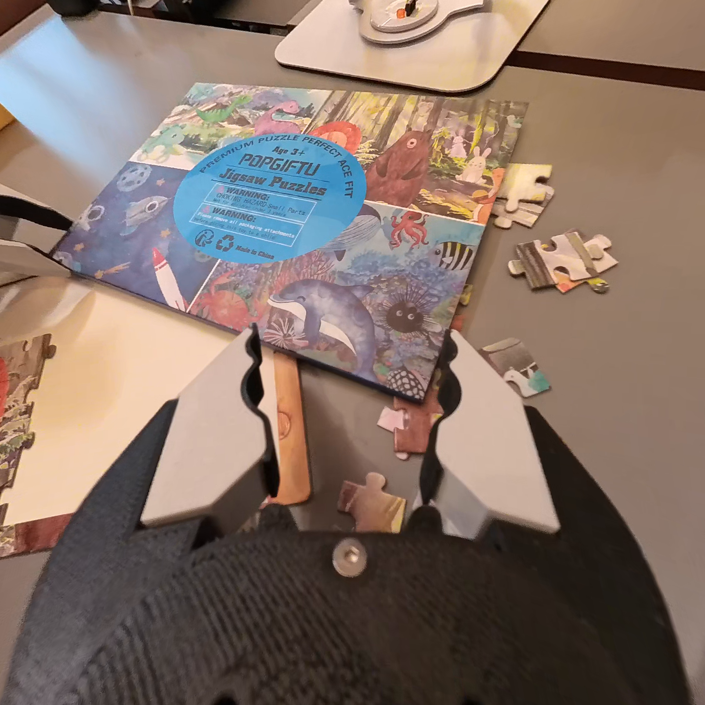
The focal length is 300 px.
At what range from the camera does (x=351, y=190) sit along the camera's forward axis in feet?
0.72

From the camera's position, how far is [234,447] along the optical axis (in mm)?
73

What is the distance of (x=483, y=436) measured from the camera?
77 mm

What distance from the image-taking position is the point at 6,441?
0.20m

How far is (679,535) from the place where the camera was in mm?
126

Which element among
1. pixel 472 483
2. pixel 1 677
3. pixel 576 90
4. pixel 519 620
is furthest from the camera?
pixel 576 90

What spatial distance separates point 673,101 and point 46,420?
1.623 feet

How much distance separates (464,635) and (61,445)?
262 millimetres

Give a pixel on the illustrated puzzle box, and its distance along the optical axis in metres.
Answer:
(305, 228), 0.213 metres

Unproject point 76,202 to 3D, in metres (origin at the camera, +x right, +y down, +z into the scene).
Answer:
(-0.276, -0.150, 0.296)

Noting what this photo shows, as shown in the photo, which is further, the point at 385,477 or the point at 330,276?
the point at 330,276

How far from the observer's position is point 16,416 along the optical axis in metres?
0.21

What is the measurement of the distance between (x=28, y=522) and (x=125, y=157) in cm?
33.6

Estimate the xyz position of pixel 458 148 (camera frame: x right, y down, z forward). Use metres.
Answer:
(0.078, -0.151, 0.219)

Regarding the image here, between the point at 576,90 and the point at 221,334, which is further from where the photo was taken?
the point at 576,90

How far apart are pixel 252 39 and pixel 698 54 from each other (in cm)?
42.5

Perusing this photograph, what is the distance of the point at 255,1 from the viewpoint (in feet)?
1.25

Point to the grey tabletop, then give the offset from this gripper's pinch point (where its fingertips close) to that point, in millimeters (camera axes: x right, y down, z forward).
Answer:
(610,381), offset (133, 29, 0)

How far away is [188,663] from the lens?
39mm
